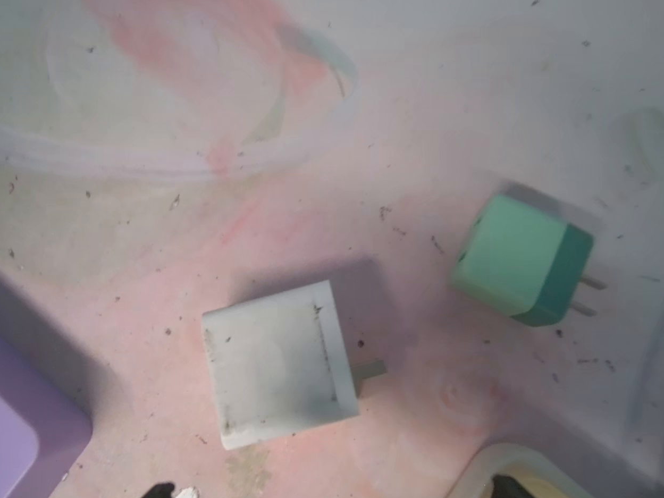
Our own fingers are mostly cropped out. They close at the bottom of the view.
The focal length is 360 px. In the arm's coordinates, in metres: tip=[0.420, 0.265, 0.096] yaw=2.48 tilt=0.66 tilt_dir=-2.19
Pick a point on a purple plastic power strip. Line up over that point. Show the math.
Purple plastic power strip: at (6, 430)
Spot straight below the gripper: (330, 437)
Gap right in the image ≈ -0.134 m
Gap up in the image ≈ 0.005 m
Image right, in the arm's axes = (cos(yaw), sin(yaw)) = (cos(2.48), sin(2.48)) = (-0.789, 0.614)
Image up, in the arm's axes = (-sin(yaw), cos(yaw)) = (-0.614, -0.789)
Move = gap right × image right + gap up × image up = -0.134 × (-0.789, 0.614) + 0.005 × (-0.614, -0.789) = (0.103, -0.086) m
New position = tip + move = (0.420, 0.265) + (0.103, -0.086) = (0.523, 0.179) m
Distance to move = √(0.103² + (-0.086)²) = 0.134 m
Lined up before the move (within 0.02 m)? 0.134 ≥ 0.02, so no
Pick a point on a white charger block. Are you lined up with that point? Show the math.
White charger block: at (275, 342)
Spot straight below the gripper: (330, 437)
Gap right in the image ≈ -0.024 m
Gap up in the image ≈ 0.040 m
Image right, in the arm's axes = (cos(yaw), sin(yaw)) = (cos(2.48), sin(2.48)) = (-0.789, 0.614)
Image up, in the arm's axes = (-sin(yaw), cos(yaw)) = (-0.614, -0.789)
Move = gap right × image right + gap up × image up = -0.024 × (-0.789, 0.614) + 0.040 × (-0.614, -0.789) = (-0.006, -0.046) m
New position = tip + move = (0.420, 0.265) + (-0.006, -0.046) = (0.414, 0.219) m
Distance to move = √((-0.006)² + (-0.046)²) = 0.046 m
Lined up (within 0.02 m)? 0.046 ≥ 0.02, so no
